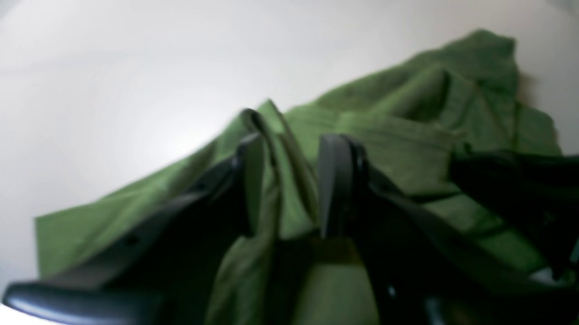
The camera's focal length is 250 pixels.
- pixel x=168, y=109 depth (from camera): 10.1 inches.
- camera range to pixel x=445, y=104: 8.0 inches.
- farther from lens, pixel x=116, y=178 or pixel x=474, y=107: Pixel x=116, y=178.
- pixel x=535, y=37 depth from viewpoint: 9.3 inches.
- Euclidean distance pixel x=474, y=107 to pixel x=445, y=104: 0.8 inches.
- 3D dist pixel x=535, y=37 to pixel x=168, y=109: 14.8 inches.
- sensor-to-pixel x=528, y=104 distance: 8.6 inches.
